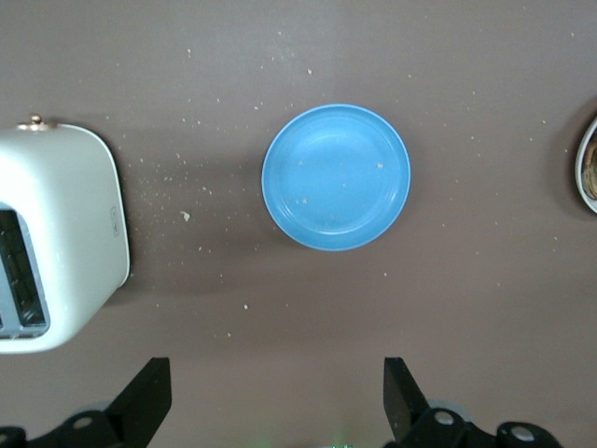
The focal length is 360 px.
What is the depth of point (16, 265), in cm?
36.5
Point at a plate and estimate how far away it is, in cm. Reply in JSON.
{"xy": [337, 175], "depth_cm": 49.7}
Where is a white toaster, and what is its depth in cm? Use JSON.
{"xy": [65, 261], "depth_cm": 35.7}
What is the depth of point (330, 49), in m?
0.45
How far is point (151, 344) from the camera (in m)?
0.57
